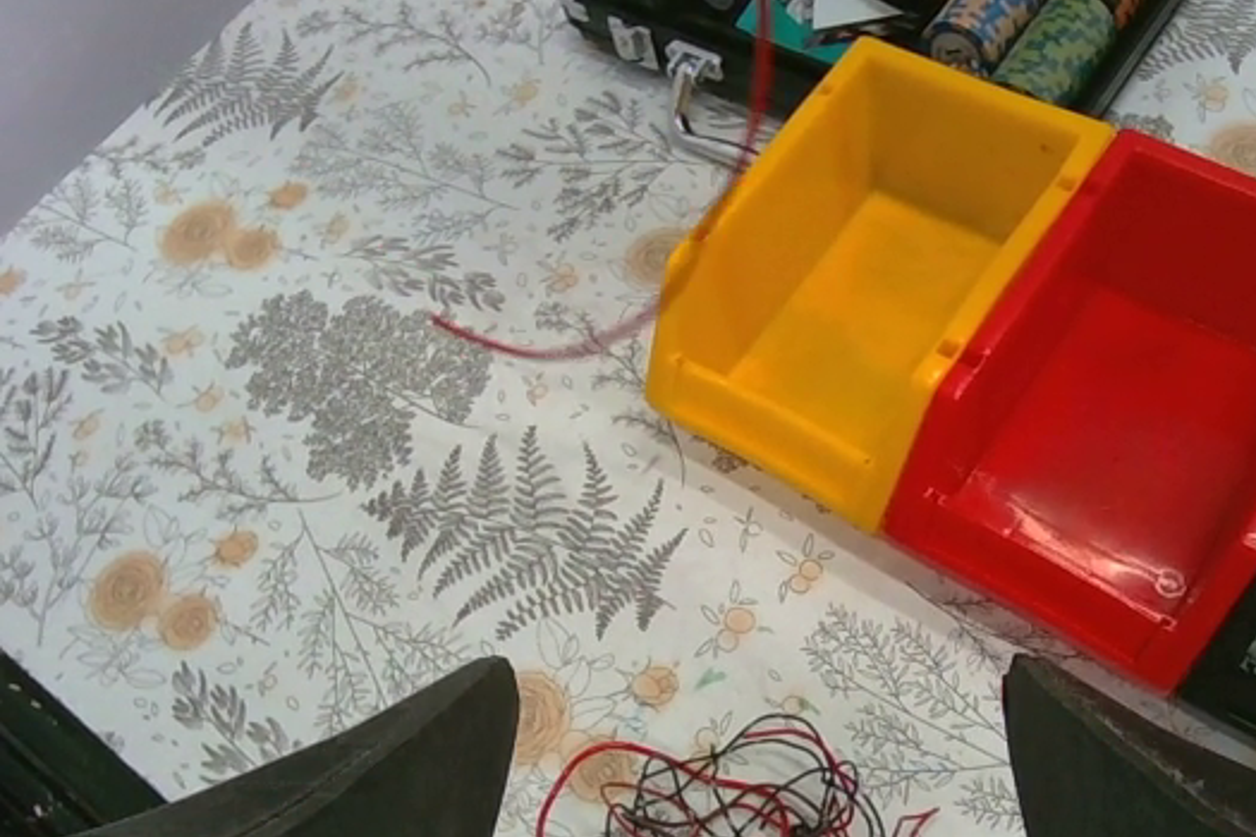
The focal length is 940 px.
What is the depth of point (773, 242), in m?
0.412
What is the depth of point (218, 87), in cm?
58.0
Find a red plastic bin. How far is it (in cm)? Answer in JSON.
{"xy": [1125, 436], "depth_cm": 39.8}
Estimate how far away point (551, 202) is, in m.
0.500
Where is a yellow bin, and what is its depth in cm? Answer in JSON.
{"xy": [869, 240], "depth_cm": 45.7}
